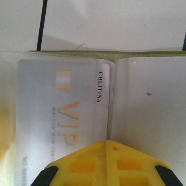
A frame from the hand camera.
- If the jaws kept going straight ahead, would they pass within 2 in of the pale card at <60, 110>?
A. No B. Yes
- B
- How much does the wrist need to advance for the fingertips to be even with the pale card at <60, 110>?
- 1.0 cm
